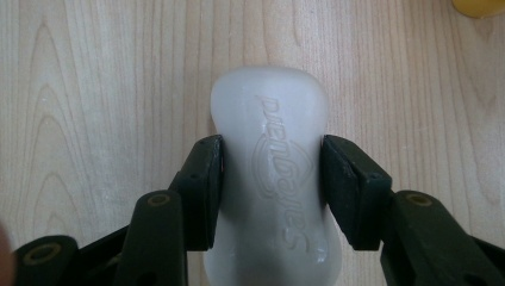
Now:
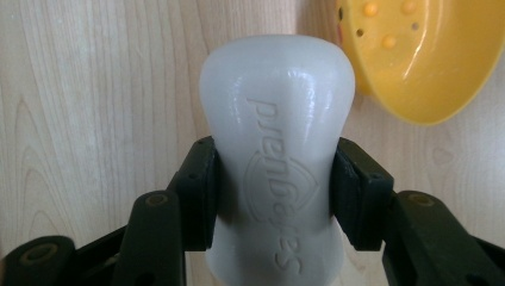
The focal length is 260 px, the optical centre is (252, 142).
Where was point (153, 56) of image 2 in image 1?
out of view
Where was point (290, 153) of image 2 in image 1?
moved
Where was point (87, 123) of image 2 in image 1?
[125, 55]
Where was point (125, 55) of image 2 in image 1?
out of view
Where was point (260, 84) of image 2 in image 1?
moved
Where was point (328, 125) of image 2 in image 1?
moved
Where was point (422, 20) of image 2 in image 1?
out of view
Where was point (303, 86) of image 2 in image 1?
moved
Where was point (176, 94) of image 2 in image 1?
[245, 21]
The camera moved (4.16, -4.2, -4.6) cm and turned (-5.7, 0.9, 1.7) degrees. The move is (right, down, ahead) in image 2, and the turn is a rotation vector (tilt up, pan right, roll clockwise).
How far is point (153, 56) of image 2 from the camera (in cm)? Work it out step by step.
In image 1: out of view, so can't triangulate
Estimated depth ≈ 16.6 cm
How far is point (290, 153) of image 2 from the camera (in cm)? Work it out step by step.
In image 1: it moved, so can't triangulate
Estimated depth ≈ 8.0 cm
